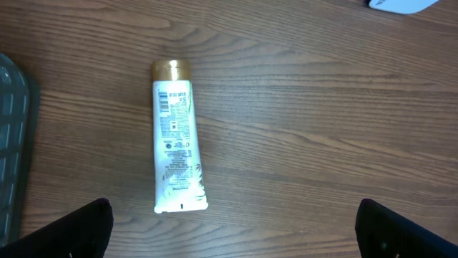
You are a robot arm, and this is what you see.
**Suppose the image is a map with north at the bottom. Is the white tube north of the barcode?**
yes

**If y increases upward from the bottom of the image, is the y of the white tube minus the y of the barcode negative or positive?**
negative

